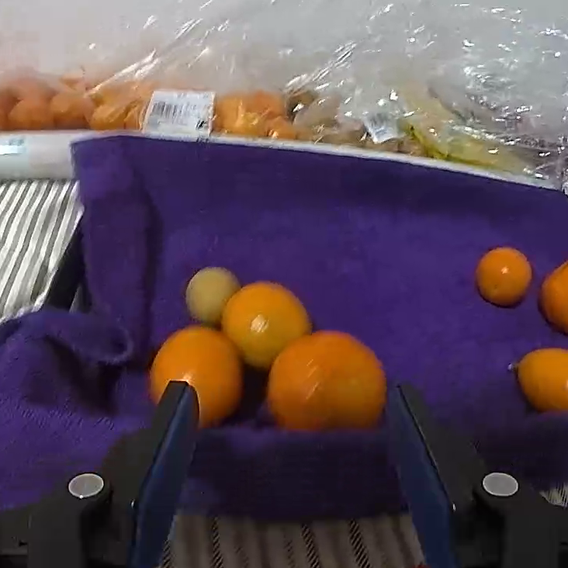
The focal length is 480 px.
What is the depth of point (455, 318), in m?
0.239
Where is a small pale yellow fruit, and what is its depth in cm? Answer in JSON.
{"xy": [212, 294], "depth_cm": 19.4}
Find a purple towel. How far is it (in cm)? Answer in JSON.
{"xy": [348, 230], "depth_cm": 28.6}
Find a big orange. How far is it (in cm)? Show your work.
Location: (326, 382)
Endpoints: (267, 380), (386, 380)
Size in the image = 386 - 267 = 119 px
Actual size ≈ 4.1 cm
Depth = focal length × actual size / size in the image = 480 × 4.1 / 119 = 16.5 cm
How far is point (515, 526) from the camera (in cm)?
6.3
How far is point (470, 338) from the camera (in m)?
0.227
